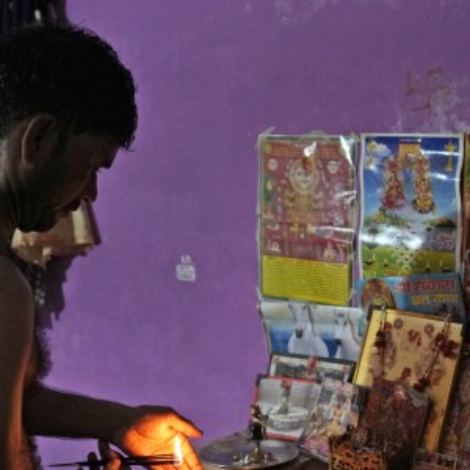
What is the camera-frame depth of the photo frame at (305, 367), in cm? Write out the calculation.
Opposite edges: (268, 362), (352, 373)
Physical size across the line of sight ~ 23.7 cm
Apparent size = sqrt((352 - 268)**2 + (373 - 362)**2) = 85 px
Focal length ~ 840 px
Distance = focal length * physical size / apparent size = 840 * 23.7 / 85 = 234.2 cm
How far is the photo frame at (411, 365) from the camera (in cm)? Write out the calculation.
Opposite edges: (456, 321), (424, 451)
Physical size across the line of sight ~ 33.9 cm
Apparent size = sqrt((456 - 424)**2 + (451 - 321)**2) = 134 px
Distance = focal length * physical size / apparent size = 840 * 33.9 / 134 = 212.5 cm
